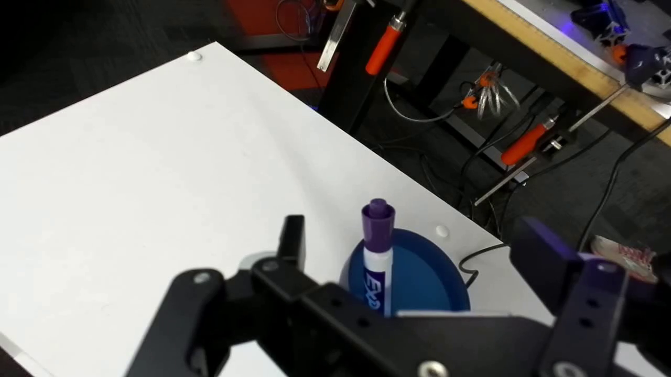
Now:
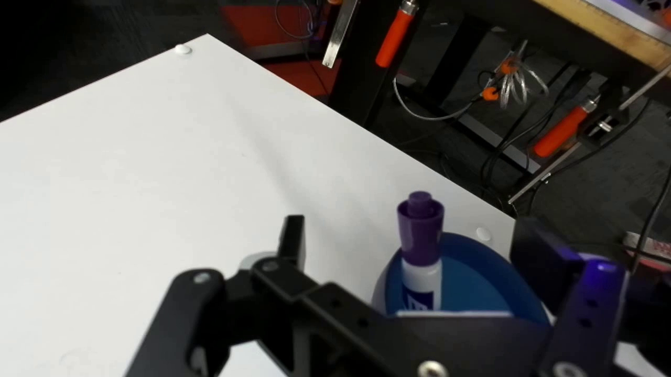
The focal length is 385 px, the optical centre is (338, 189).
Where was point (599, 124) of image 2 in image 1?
[552, 142]
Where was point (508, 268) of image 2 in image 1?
[447, 259]
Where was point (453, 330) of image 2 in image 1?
on the gripper
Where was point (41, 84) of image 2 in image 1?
[42, 61]
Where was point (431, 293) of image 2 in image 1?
[383, 273]
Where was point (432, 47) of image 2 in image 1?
[426, 46]
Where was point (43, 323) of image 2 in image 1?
[86, 283]
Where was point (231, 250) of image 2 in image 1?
[233, 233]
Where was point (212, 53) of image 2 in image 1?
[220, 61]
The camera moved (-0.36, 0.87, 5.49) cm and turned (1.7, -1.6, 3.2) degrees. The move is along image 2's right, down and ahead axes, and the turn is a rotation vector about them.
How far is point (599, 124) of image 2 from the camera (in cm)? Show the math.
In image 1: (552, 142)
Lens distortion: small
With the camera's turn undone = (552, 142) rotated by (-1.7, 1.6, -3.2) degrees = (563, 141)
Disparity in x = 563 − 599 = -36 px
Pixels from centre = 563 − 338 = 225 px
Depth = (focal length × move right − pixels from centre × move ahead) ÷ disparity = (385 × (-0.36) − 225 × 5.49) ÷ (-36) = (-138.6 − 1235.25) ÷ (-36) = -1373.85 ÷ (-36) = 38.2 cm
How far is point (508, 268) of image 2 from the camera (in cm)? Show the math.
In image 1: (447, 259)
Lens distortion: small
With the camera's turn undone = (447, 259) rotated by (-1.7, 1.6, -3.2) degrees = (463, 265)
Disparity in x = 463 − 508 = -45 px
Pixels from centre = 463 − 338 = 125 px
Depth = (focal length × move right − pixels from centre × move ahead) ÷ disparity = (385 × (-0.36) − 125 × 5.49) ÷ (-45) = (-138.6 − 686.25) ÷ (-45) = -824.85 ÷ (-45) = 18.3 cm
